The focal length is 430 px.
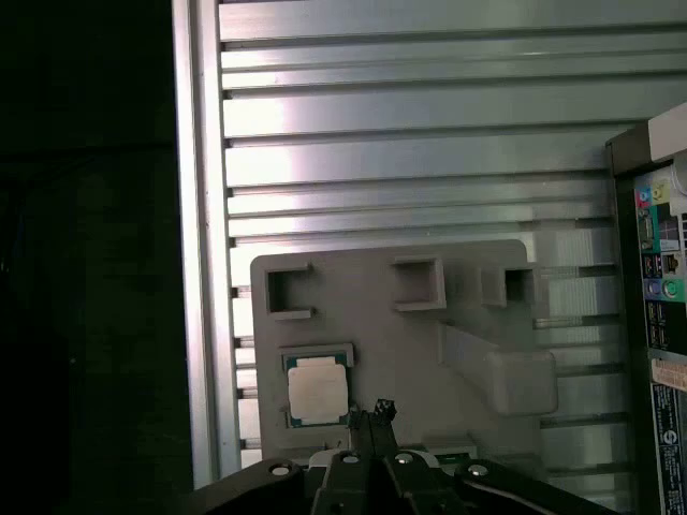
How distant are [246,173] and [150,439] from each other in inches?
42.69

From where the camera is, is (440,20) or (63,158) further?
(63,158)

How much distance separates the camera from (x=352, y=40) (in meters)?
0.367

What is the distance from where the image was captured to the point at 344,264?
34.0 cm

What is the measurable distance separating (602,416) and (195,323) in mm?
343

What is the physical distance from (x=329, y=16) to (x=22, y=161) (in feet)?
4.017

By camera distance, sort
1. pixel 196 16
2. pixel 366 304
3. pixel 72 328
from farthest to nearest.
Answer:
pixel 72 328
pixel 196 16
pixel 366 304

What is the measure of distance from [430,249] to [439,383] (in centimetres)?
10.8

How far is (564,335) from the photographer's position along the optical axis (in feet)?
1.161

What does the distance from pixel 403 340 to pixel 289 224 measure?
0.442 feet

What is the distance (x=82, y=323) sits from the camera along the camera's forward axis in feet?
3.886

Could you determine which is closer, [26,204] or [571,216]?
[571,216]

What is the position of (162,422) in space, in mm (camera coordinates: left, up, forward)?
(499, -442, 1173)

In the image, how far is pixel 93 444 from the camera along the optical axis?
3.844 ft

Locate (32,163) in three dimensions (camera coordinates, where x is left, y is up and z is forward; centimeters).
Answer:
(87.9, 28.4, 119.5)

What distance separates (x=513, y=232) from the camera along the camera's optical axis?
1.183 ft

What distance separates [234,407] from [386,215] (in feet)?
0.661

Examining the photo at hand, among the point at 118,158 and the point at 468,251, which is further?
the point at 118,158

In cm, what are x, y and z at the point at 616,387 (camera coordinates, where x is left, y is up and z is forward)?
(-22.7, -10.3, 34.8)

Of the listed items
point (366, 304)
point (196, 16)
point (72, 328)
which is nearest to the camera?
point (366, 304)

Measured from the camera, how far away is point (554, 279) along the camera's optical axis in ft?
1.167

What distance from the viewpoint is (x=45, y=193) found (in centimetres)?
119.4

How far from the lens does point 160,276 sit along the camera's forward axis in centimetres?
119.1
